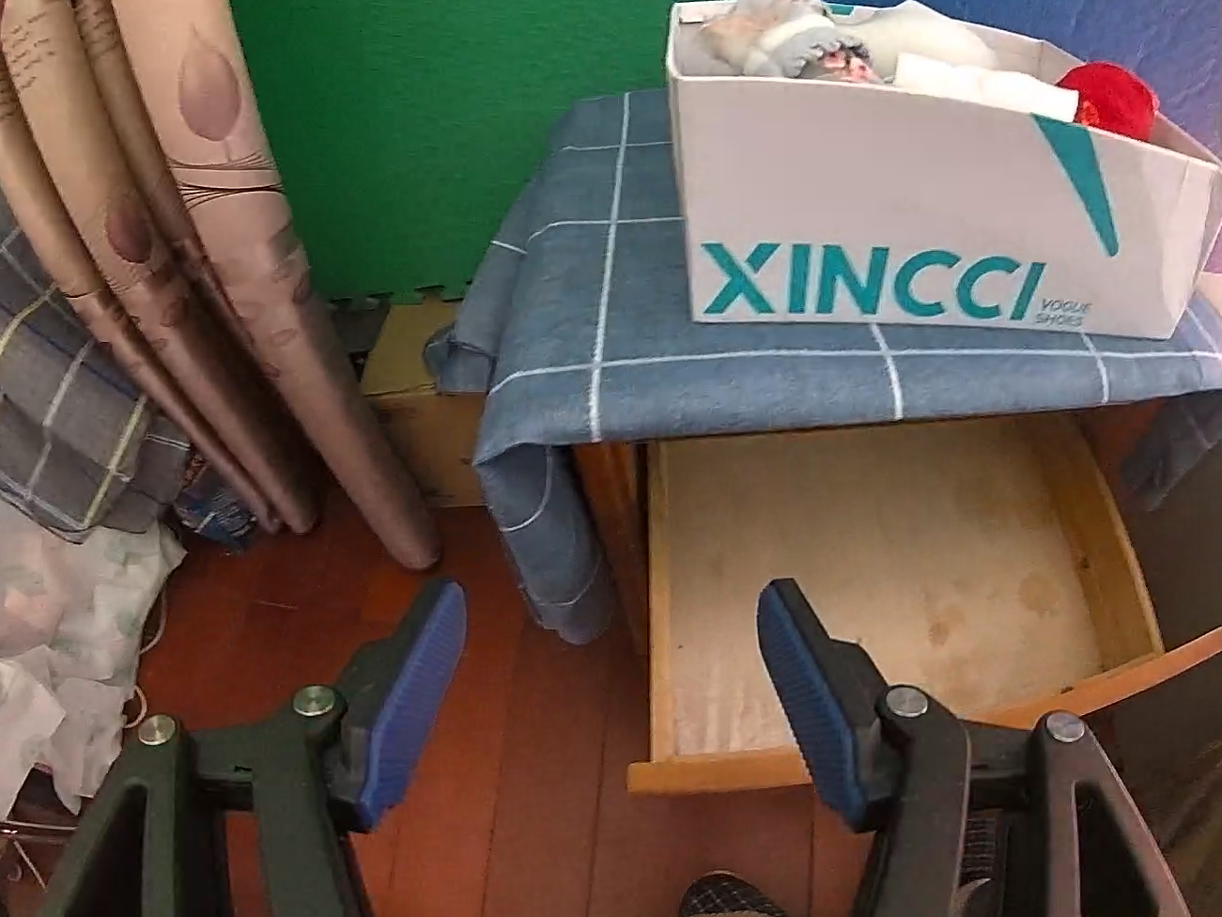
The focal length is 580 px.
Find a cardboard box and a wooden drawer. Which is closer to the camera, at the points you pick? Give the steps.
Cardboard box: pixel (433, 431), depth ≈ 64.1 cm
Wooden drawer: pixel (971, 551), depth ≈ 37.1 cm
Compare the depths: 37.1 < 64.1
Closer to the camera: wooden drawer
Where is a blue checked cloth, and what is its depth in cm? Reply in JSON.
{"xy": [580, 338], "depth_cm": 25.1}
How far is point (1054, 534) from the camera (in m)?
0.363
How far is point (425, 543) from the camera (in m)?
0.671
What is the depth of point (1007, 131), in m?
0.149
